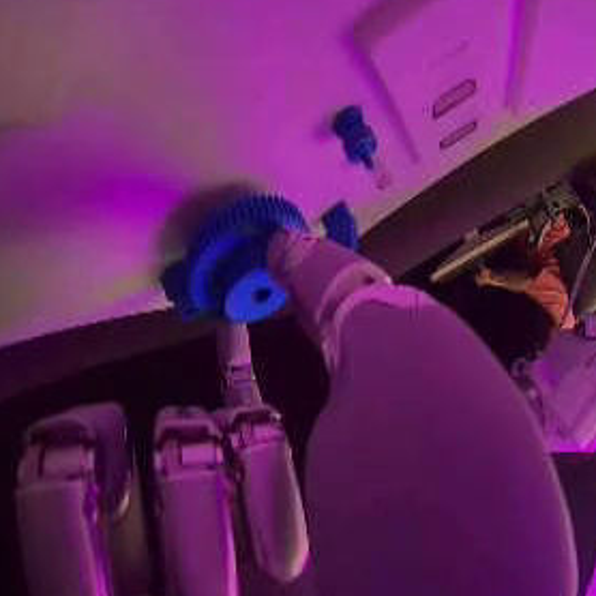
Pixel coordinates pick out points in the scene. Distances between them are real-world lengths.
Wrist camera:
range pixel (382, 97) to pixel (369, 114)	0.01 meters
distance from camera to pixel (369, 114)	0.12 meters
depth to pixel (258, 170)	0.12 meters
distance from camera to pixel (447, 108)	0.12 meters
